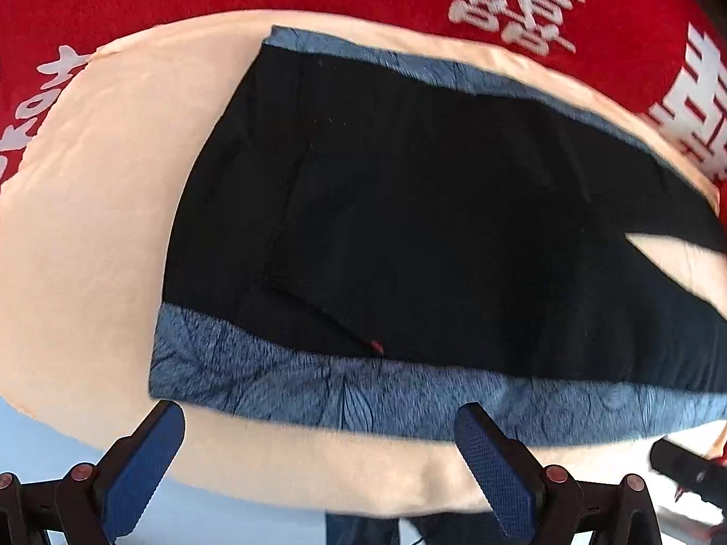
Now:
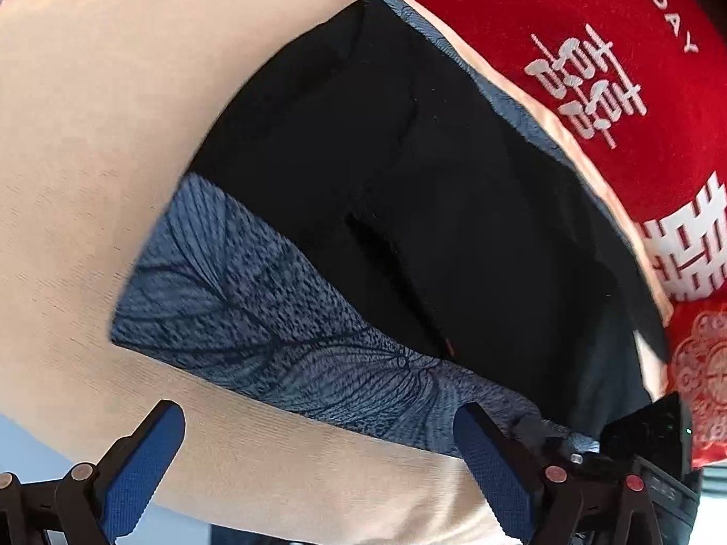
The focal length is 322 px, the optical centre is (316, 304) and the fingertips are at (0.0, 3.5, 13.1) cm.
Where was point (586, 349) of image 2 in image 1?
[566, 299]
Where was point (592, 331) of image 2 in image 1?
[572, 277]
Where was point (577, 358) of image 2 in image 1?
[549, 307]
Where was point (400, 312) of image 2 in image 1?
[326, 331]
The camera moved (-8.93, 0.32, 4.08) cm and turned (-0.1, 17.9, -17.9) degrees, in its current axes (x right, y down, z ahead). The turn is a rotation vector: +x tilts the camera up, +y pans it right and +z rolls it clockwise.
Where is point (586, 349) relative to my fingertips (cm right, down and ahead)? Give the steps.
Match in image 1: (566, 299)
Lens distortion: too large to triangulate
Depth by eye ≈ 17.7 cm
Right of the camera ≈ 20.3 cm
Down from the camera ≈ 3.4 cm
From the fingertips = (right, down, depth) − fingertips = (20.3, 3.4, 17.7) − (0.0, 3.5, 13.1) = (20.3, -0.1, 4.6) cm
If I closed now, would that point be between the fingertips? no
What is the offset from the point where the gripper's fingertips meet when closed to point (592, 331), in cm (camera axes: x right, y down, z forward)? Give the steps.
Match in image 1: (572, 277)
Lens distortion: too large to triangulate
Depth by eye ≈ 18.2 cm
Right of the camera ≈ 21.6 cm
Down from the camera ≈ 2.1 cm
From the fingertips = (right, down, depth) − fingertips = (21.6, 2.1, 18.2) − (0.0, 3.5, 13.1) = (21.6, -1.4, 5.1) cm
If I closed now, would that point be between the fingertips? no
